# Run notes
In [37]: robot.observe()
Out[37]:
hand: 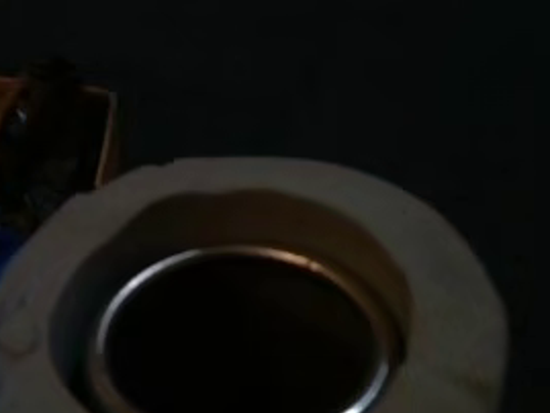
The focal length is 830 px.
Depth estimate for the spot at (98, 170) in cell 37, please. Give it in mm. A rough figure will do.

730 mm.

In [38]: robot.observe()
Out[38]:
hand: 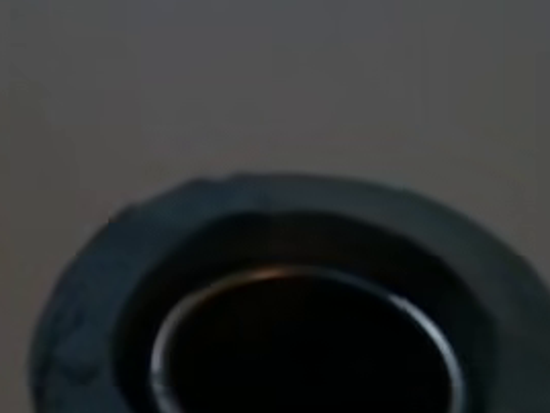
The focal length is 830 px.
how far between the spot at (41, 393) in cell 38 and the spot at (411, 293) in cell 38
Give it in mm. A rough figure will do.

32 mm.

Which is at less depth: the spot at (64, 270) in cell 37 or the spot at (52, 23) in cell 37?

The spot at (64, 270) in cell 37.

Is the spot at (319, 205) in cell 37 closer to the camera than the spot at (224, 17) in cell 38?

Yes.

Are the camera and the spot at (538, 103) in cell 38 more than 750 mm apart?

No.

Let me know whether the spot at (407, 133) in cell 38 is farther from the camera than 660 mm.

No.

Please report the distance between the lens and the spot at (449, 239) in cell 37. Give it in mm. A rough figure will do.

75 mm.

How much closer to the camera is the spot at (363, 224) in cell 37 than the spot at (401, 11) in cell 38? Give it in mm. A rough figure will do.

325 mm.

